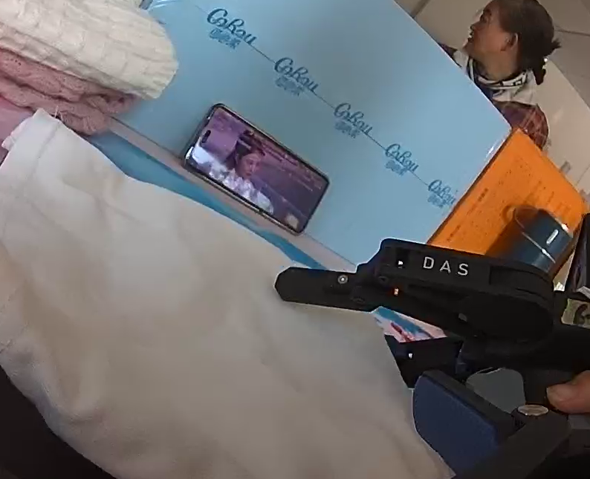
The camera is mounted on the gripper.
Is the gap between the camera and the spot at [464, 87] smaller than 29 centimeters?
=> no
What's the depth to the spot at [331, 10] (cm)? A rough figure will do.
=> about 53 centimeters
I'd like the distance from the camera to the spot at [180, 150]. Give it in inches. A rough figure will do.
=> about 22 inches
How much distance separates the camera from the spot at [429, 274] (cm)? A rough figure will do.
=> about 23 centimeters
